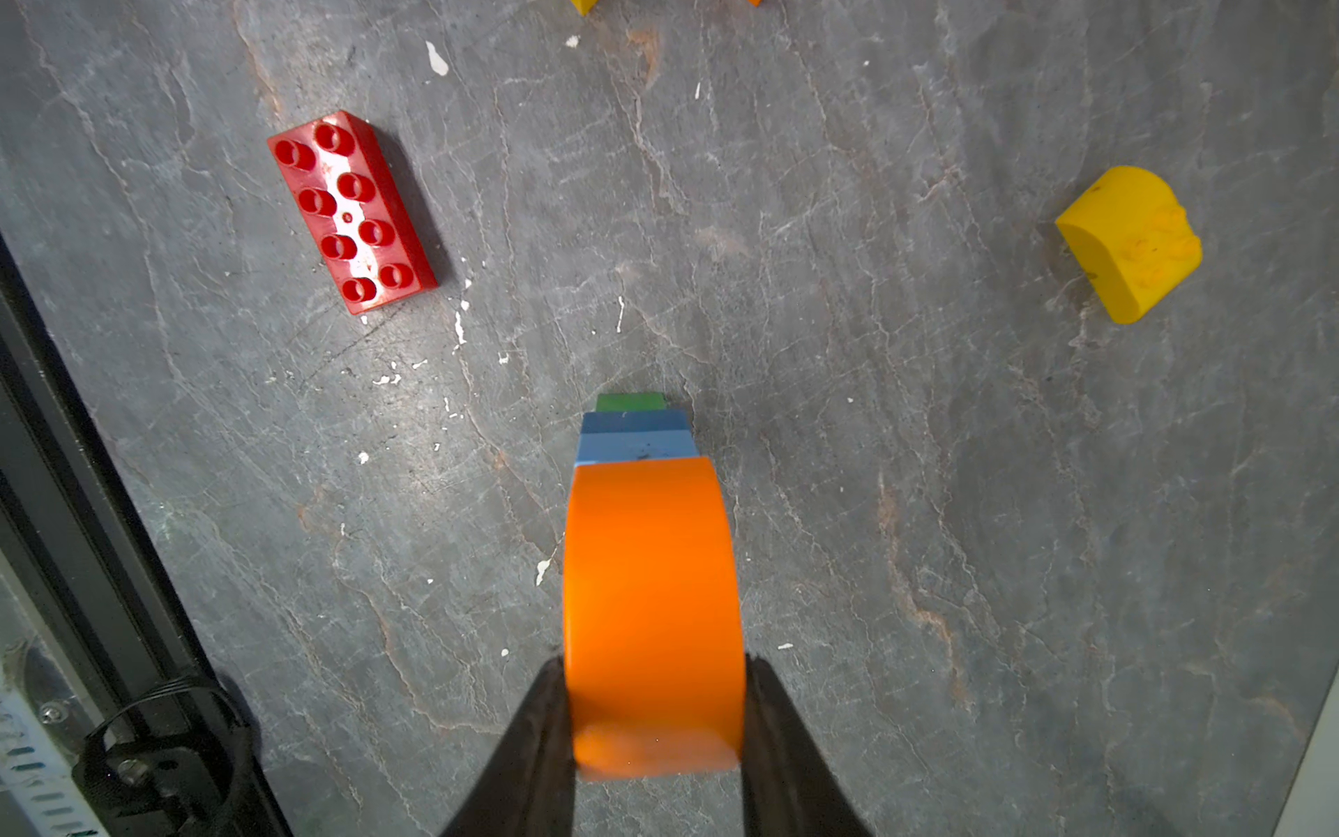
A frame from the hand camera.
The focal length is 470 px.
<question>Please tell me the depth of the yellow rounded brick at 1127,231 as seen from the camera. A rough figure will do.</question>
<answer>About 8 in.</answer>
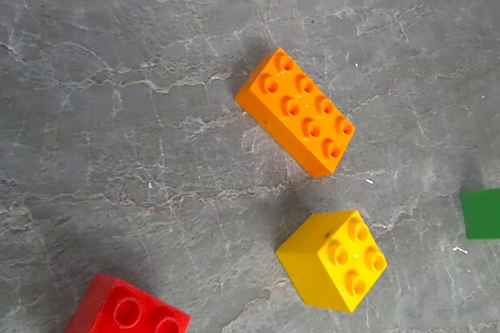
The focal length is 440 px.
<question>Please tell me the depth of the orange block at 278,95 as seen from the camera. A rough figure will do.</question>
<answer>About 9 in.</answer>
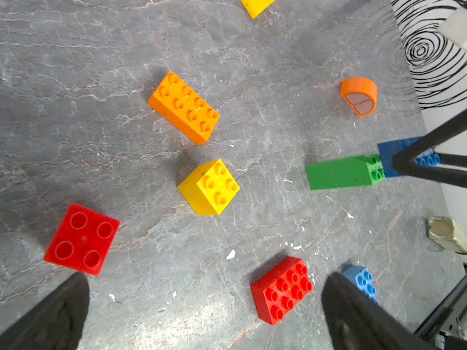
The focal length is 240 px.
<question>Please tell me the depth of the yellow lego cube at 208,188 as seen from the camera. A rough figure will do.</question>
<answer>About 8 in.</answer>
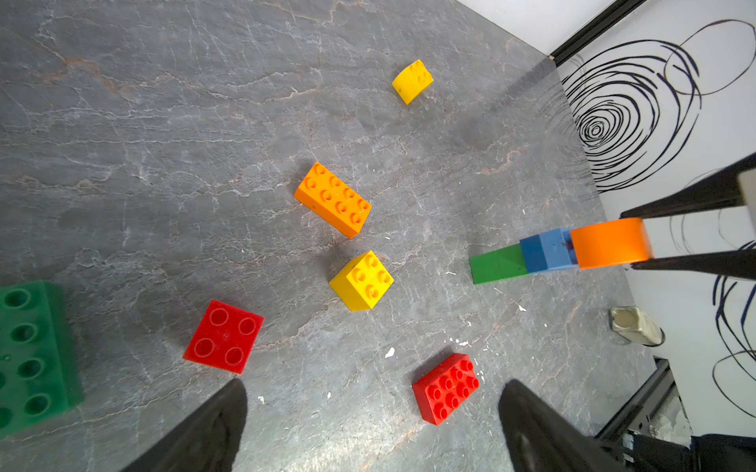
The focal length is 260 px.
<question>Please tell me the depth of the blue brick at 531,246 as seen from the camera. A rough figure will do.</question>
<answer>About 10 in.</answer>
